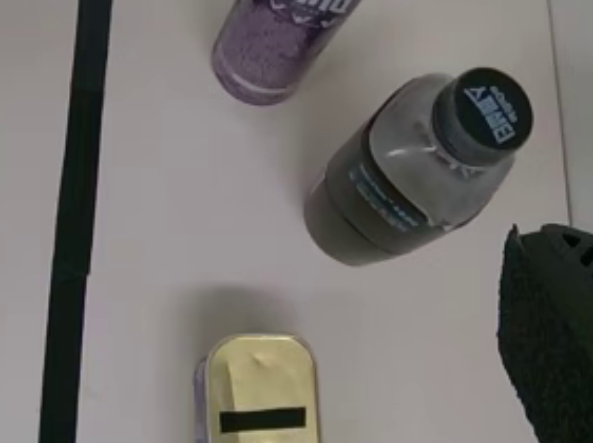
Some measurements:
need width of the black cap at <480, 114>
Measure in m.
0.041 m wide.
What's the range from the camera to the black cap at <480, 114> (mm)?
344 mm or so.
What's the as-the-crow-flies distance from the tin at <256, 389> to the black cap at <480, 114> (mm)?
Estimated: 169 mm.
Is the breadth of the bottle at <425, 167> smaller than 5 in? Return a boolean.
true
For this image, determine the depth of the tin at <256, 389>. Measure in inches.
15.9 in, roughly.
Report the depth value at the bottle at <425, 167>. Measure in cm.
That's 36.7 cm.
